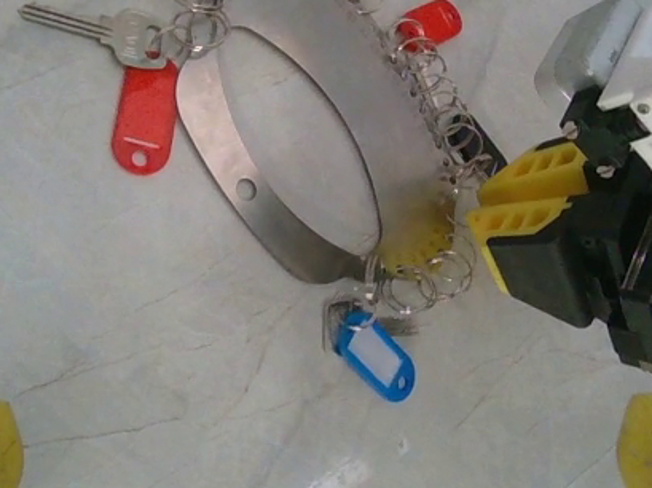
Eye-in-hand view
[request] Viewing this photo the right way up, on which side of the blue tag at (x=378, y=359) does the red-tagged key at (x=142, y=112) appear: right or left?
[reply] Left.
[request] Which is horizontally closer to the image's right edge, the blue tag at (x=378, y=359) or the red-tagged key at (x=142, y=112)?
[reply] The blue tag.
[request] If I rotate the picture 270 degrees clockwise, is the gripper above or below the red tag at (x=429, y=19)?
[reply] Below.
[request] Which side edge, left or right, could the red tag at (x=429, y=19) reach only after the longer sideways trip?
[reply] Left.
